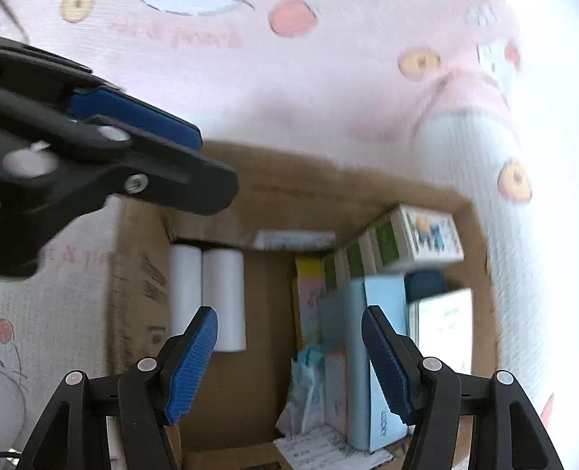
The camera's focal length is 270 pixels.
Could you estimate how far point [339, 112] is from the camera?
A. 192 mm
B. 345 mm
C. 106 mm
D. 59 mm
B
Range to point [247, 394]?
A. 261 mm
B. 440 mm
A
How far is point [204, 56] from me, looking through this camera?
A. 873 mm
B. 285 mm
C. 499 mm
B
Which of point [235, 64] or point [299, 3] is the shorter distance from the camera?
A. point [235, 64]
B. point [299, 3]
B
